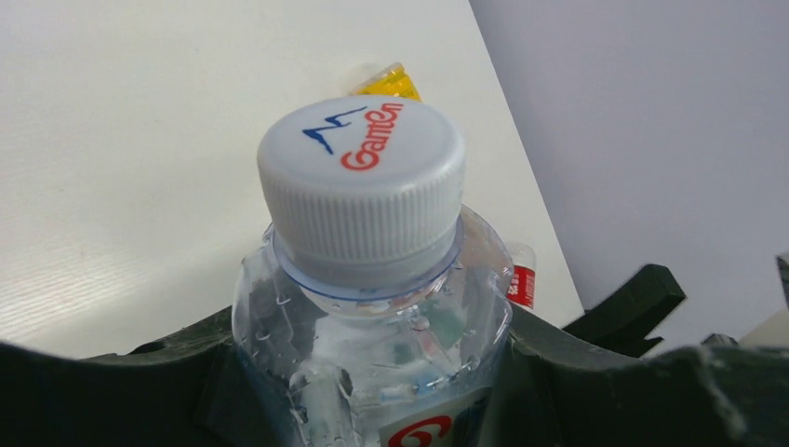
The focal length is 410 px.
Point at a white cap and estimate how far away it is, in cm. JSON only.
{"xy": [363, 154], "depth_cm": 7.4}
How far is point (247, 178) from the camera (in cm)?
39.2
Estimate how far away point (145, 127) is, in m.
0.34
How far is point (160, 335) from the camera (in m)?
0.32
